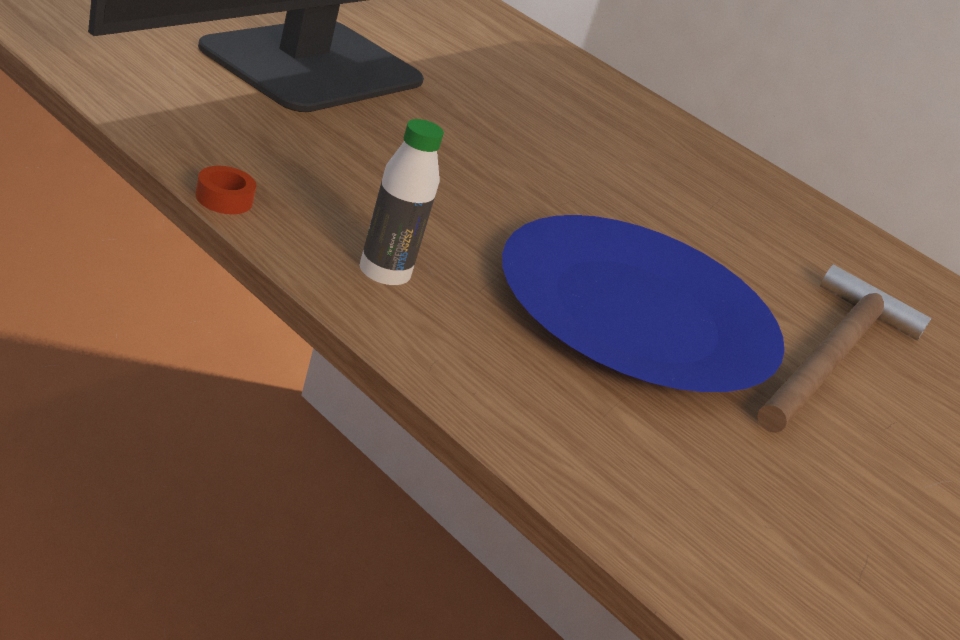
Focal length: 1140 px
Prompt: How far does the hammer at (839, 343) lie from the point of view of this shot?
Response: Close to 41 in.

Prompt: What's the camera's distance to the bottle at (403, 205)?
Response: Maybe 36 in.

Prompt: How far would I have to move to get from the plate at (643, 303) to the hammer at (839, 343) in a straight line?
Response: I get 7 in.

